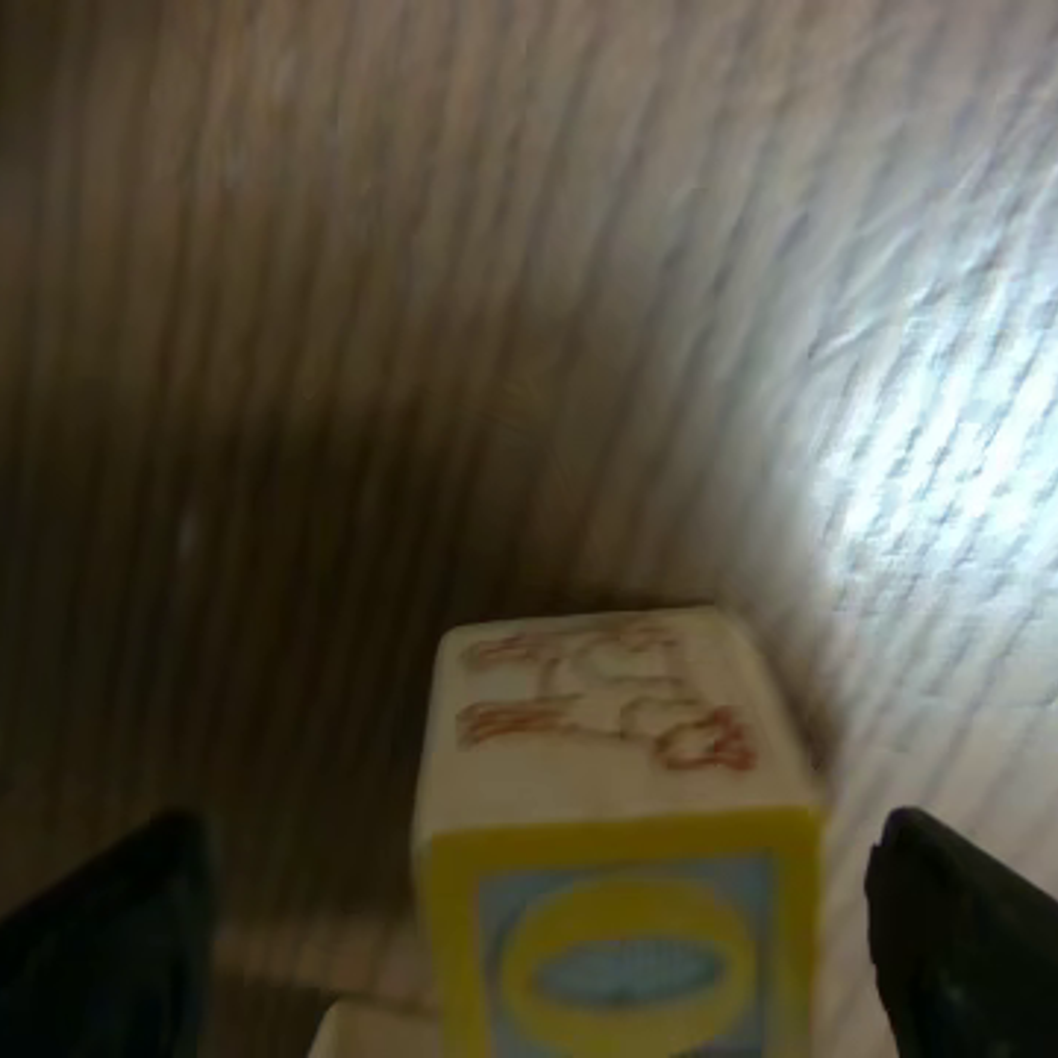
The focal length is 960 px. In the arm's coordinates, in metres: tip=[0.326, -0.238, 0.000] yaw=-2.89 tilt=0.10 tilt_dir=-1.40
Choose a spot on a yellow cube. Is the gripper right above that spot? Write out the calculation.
Yellow cube: at (621, 794)
Spot straight below the gripper: (524, 867)
Offset right in the picture ≈ 0.008 m
Offset up in the picture ≈ 0.022 m
Picture right, in the arm's axes = (cos(yaw), sin(yaw)) = (cos(-2.89), sin(-2.89)) = (-0.969, -0.249)
Picture up, in the arm's axes = (-sin(yaw), cos(yaw)) = (0.249, -0.969)
Move = offset right · picture right + offset up · picture up = 0.008 · (-0.969, -0.249) + 0.022 · (0.249, -0.969) = (-0.002, -0.023) m
Goal = tip + move = (0.326, -0.238) + (-0.002, -0.023) = (0.324, -0.261) m
Distance to move = √((-0.002)² + (-0.023)²) = 0.023 m
Lined up (within 0.02 m)? 0.023 ≥ 0.02, so no
